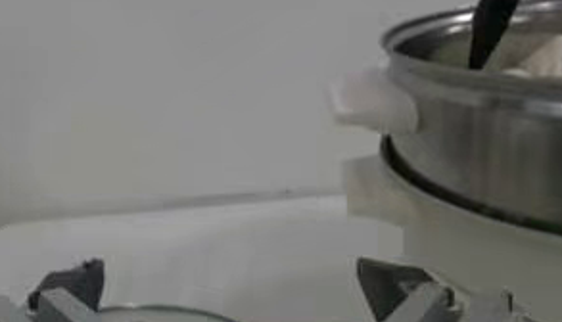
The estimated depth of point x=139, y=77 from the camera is 68.3cm.
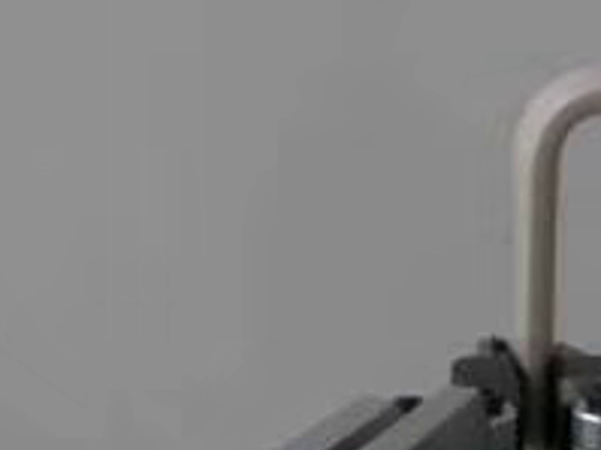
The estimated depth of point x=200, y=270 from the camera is 55.5cm.
